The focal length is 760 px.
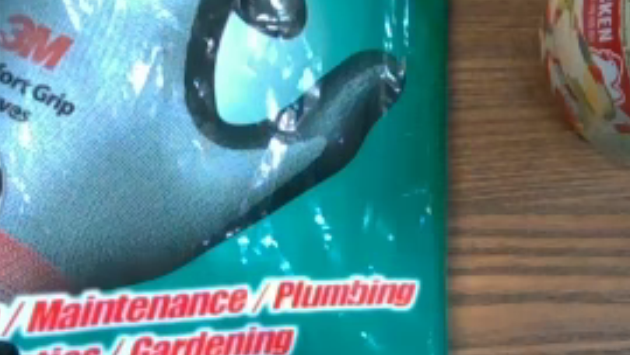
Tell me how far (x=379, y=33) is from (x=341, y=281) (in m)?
0.06

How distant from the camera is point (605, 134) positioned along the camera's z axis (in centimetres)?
16.8

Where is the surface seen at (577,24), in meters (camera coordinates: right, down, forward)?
(0.058, -0.034, 0.161)

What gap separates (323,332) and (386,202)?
0.03 meters

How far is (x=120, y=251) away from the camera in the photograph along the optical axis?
16.1cm

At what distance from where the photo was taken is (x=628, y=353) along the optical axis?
0.20 m

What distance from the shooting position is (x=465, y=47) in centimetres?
18.5

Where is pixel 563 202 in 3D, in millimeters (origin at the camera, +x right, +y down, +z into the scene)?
(65, 6, 192)

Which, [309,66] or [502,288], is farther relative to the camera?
[502,288]

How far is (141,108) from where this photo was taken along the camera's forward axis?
6.34 inches

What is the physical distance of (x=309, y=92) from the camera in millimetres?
165

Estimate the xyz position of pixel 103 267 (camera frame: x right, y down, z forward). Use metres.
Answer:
(-0.042, 0.018, 0.161)

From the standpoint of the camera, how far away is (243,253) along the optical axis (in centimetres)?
16.6

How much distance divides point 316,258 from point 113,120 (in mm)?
52

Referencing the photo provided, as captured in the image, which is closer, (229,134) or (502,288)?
(229,134)

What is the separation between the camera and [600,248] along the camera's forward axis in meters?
0.20

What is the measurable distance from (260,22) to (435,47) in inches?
1.61

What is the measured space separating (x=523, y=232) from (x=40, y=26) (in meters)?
0.12

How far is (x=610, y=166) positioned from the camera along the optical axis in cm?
19.3
